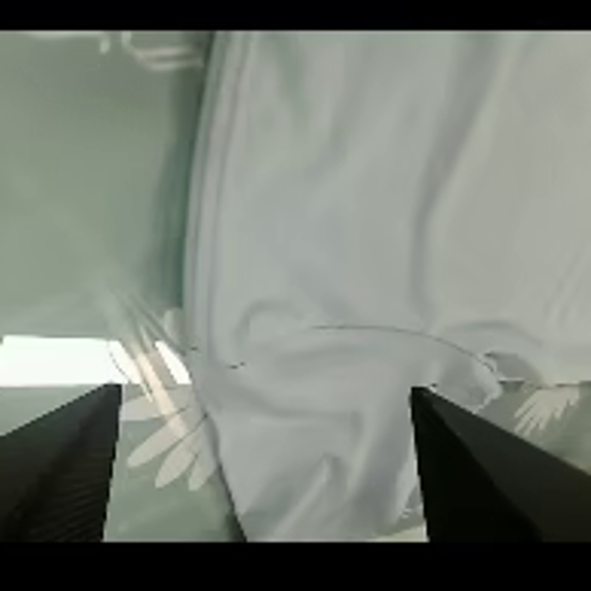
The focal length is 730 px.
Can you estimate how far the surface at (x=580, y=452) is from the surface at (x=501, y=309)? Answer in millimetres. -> 296 millimeters
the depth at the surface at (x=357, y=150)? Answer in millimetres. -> 285 millimeters
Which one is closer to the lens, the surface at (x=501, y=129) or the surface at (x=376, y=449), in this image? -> the surface at (x=501, y=129)
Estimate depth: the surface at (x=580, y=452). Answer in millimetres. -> 649 millimeters
